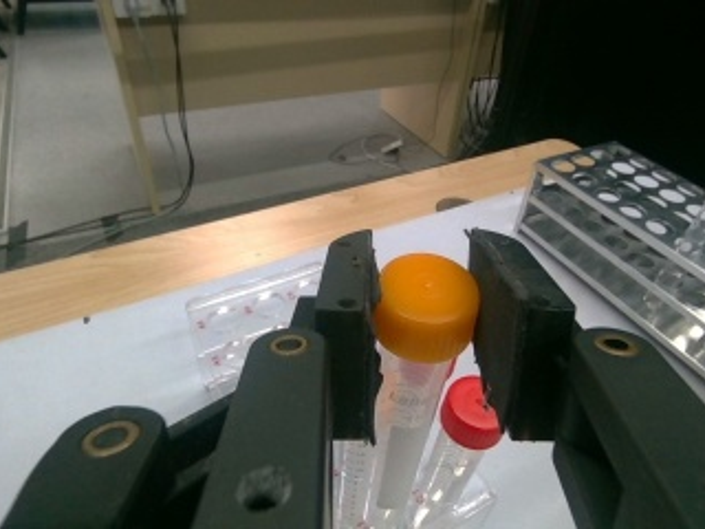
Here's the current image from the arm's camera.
Is the red cap at column 468, row 415 closer to the image's right edge than to its left edge?
yes
From which side should air be blown at the red cap at column 468, row 415 to move it toward the photo's middle, left or right?
right
With y measured downward from the top of the image, whose center has the lower y number, the orange cap at column 428, row 305 or the red cap at column 468, row 415?
the orange cap
